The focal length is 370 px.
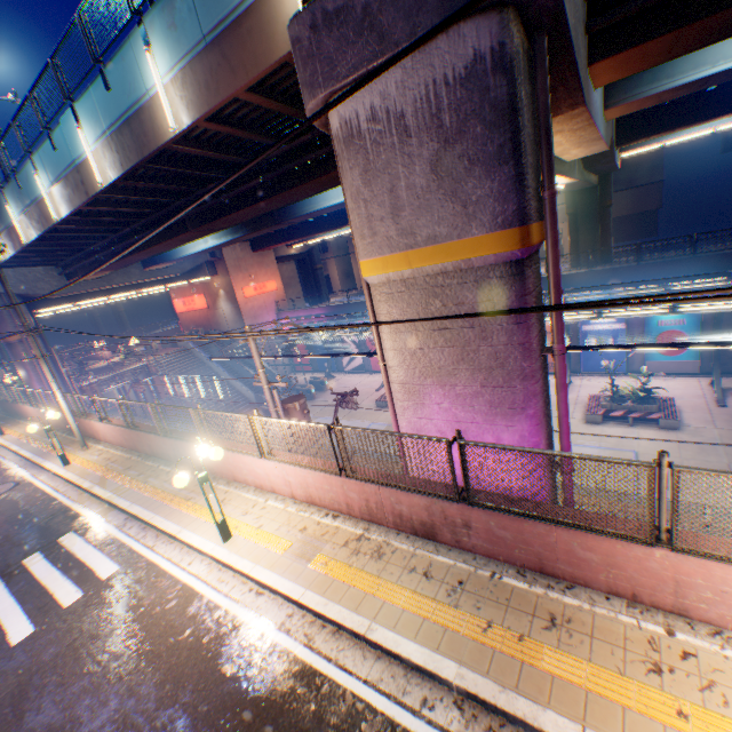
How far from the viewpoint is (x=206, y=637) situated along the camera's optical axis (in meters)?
6.11

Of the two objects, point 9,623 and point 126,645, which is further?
point 9,623

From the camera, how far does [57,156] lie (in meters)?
13.8

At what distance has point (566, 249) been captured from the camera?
136 ft

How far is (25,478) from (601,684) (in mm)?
19029

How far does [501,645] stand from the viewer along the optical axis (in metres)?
4.83

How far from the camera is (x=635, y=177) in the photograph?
1420 inches

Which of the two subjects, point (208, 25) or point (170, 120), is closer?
point (208, 25)

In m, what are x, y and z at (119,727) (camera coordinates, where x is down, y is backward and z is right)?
(5.02, -5.08, -3.42)

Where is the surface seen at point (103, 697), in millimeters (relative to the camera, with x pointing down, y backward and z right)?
(5004, -5531, -3967)

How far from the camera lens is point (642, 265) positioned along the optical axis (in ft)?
71.8

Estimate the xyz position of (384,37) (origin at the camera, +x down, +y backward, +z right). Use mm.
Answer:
(-4984, -5547, 286)

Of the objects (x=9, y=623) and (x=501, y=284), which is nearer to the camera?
(x=501, y=284)

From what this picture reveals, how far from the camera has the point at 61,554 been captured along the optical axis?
30.1 feet

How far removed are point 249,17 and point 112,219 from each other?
1340 cm

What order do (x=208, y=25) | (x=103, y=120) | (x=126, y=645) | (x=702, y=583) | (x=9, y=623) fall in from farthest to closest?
(x=103, y=120) > (x=208, y=25) > (x=9, y=623) > (x=126, y=645) > (x=702, y=583)

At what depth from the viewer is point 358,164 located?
21.6ft

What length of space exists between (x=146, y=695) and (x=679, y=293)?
843cm

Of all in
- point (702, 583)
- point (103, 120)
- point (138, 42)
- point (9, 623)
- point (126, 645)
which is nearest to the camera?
point (702, 583)

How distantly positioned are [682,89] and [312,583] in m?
16.7

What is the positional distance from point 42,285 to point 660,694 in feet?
113

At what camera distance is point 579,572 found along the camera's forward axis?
527 centimetres

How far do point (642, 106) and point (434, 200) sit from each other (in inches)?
457
